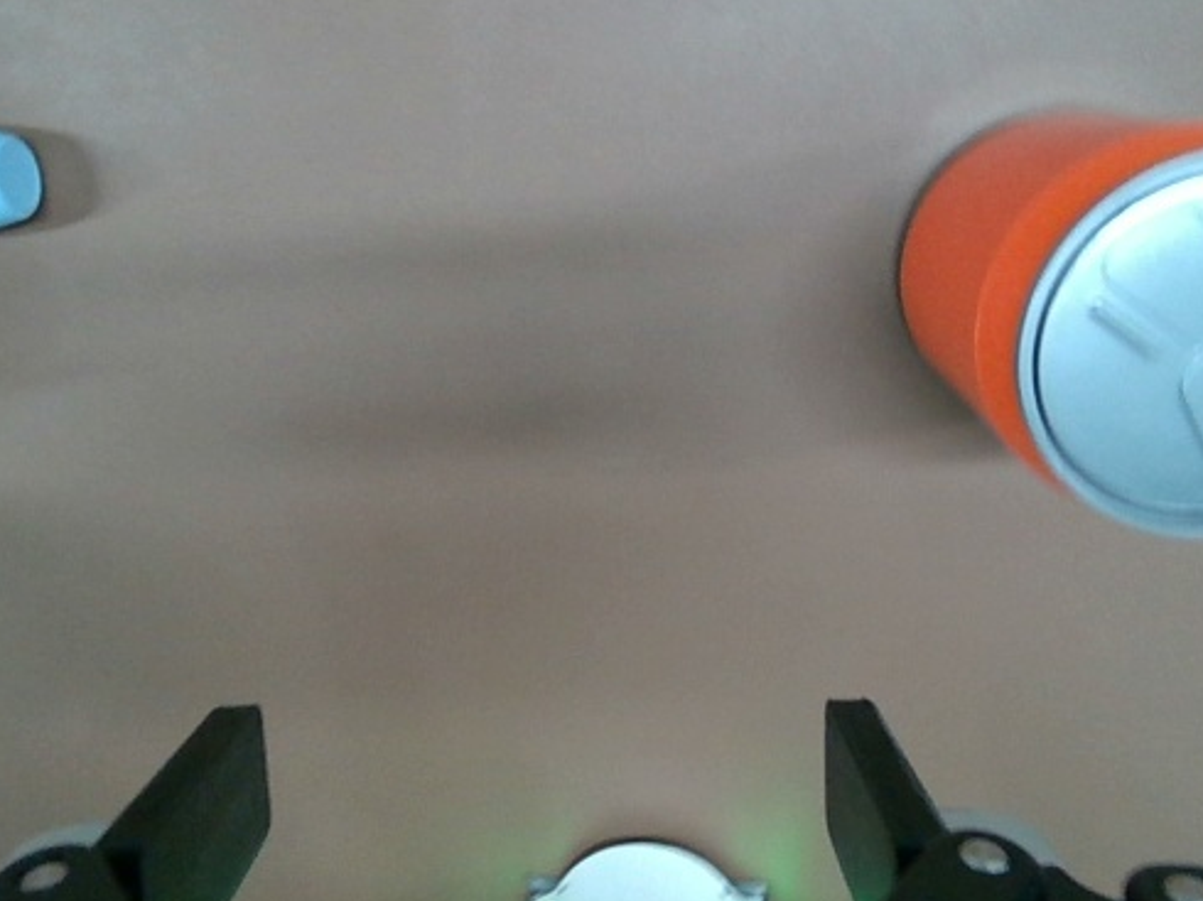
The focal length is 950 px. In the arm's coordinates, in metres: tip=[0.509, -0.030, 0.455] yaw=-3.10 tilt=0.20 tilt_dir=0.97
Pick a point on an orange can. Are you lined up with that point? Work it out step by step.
Orange can: at (1147, 298)
Going straight down, the gripper lands at: (671, 269)
Gap right in the picture ≈ 0.203 m
Gap up in the picture ≈ 0.025 m, ignoring height (the point only appears below the landing spot because of the viewpoint)
Picture right, in the arm's axes = (cos(yaw), sin(yaw)) = (cos(-3.10), sin(-3.10)) = (-0.999, -0.042)
Picture up, in the arm's axes = (-sin(yaw), cos(yaw)) = (0.042, -0.999)
Move = gap right × picture right + gap up × picture up = 0.203 × (-0.999, -0.042) + 0.025 × (0.042, -0.999) = (-0.202, -0.034) m
Goal = tip + move = (0.509, -0.030) + (-0.202, -0.034) = (0.307, -0.064) m
Distance to move = √((-0.202)² + (-0.034)²) = 0.205 m
Lined up (within 0.02 m)? 0.205 ≥ 0.02, so no
